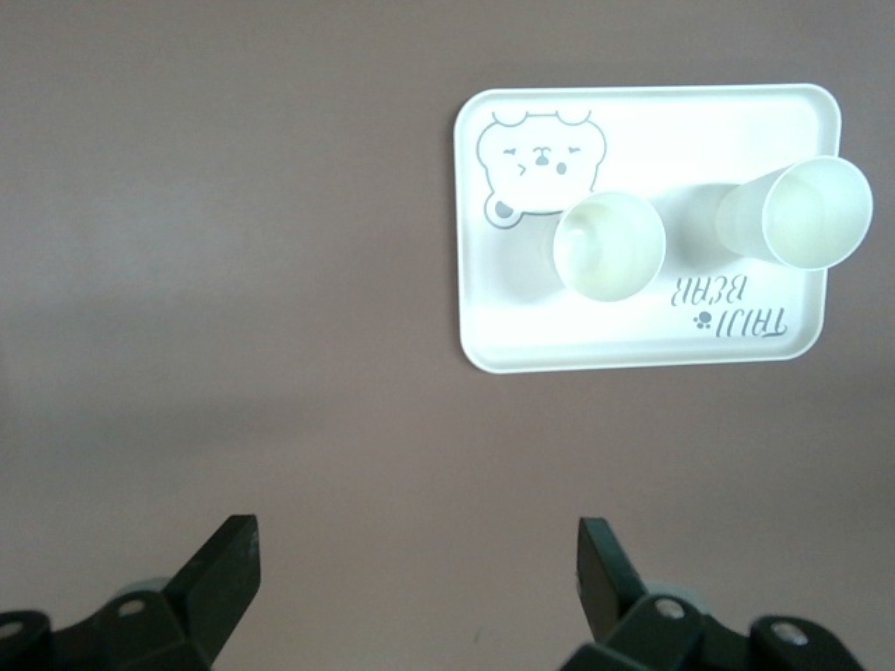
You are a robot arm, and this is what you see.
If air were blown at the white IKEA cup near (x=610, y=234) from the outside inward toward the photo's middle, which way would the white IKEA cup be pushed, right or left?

left

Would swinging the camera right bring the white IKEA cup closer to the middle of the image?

yes

